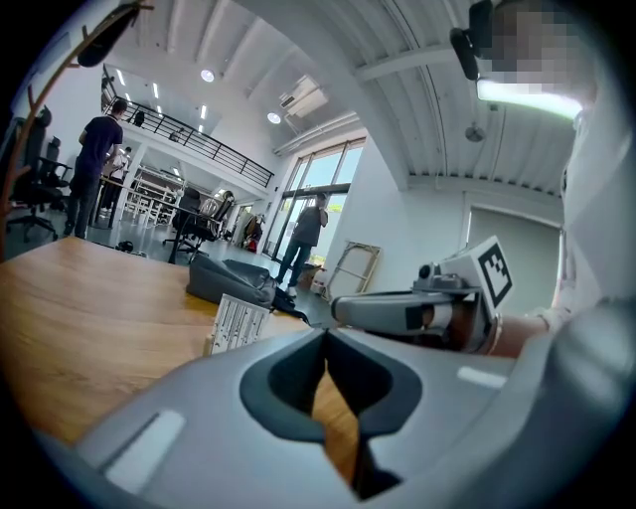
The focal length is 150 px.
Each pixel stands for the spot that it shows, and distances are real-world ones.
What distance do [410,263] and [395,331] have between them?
7.698 feet

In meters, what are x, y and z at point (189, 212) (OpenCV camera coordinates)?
(-1.322, -0.422, 1.205)

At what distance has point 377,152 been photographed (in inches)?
112.84

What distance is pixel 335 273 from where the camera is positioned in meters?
2.795

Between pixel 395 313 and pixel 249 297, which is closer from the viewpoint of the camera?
pixel 395 313

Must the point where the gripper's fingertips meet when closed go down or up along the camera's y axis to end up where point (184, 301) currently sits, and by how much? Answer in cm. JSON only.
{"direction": "down", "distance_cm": 8.8}

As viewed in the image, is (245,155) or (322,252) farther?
(245,155)

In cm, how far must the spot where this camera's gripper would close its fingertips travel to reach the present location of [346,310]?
1.5

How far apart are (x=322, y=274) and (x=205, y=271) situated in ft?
8.536

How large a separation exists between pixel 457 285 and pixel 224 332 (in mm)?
344

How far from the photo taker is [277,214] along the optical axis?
5311 mm

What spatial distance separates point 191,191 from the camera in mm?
2090

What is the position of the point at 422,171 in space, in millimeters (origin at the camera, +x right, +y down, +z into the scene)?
(1717, -1383, 2039)

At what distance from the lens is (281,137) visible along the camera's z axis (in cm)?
509.3

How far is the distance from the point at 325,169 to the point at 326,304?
398.5 cm

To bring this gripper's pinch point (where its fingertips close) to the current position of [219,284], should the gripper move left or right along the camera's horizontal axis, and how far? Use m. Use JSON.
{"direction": "left", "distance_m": 0.335}

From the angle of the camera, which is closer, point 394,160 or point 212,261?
point 212,261

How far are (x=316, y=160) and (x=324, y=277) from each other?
4.195 m

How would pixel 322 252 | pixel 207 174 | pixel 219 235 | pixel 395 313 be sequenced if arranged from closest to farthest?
1. pixel 395 313
2. pixel 219 235
3. pixel 322 252
4. pixel 207 174

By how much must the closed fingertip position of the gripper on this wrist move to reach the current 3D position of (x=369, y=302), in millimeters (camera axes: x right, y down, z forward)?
(30, -15, 1)

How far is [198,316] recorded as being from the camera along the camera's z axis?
1.051ft

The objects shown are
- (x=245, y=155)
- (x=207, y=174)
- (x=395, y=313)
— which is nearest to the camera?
(x=395, y=313)

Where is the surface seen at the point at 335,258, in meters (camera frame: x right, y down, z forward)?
(0.302, 0.101, 2.965)

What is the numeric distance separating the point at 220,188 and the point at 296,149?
3.305 metres

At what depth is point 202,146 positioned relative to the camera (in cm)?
363.1

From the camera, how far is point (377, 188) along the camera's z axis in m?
2.713

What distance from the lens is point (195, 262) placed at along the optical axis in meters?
0.416
